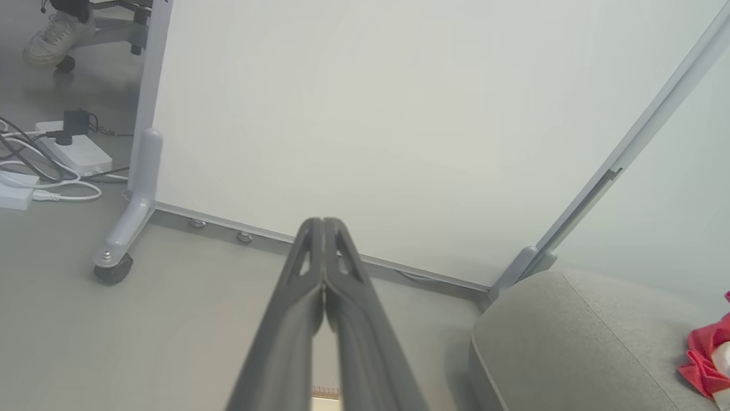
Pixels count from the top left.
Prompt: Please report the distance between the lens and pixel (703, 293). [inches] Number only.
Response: 48.9

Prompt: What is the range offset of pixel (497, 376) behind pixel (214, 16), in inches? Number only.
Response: 3.8

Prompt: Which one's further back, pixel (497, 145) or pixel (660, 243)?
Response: pixel (660, 243)

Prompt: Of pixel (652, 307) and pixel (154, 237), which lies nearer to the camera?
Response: pixel (652, 307)

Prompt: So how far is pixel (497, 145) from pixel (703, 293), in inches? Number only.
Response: 41.5

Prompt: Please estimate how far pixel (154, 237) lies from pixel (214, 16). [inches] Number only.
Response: 19.0

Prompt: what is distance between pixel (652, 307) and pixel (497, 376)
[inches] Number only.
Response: 10.9

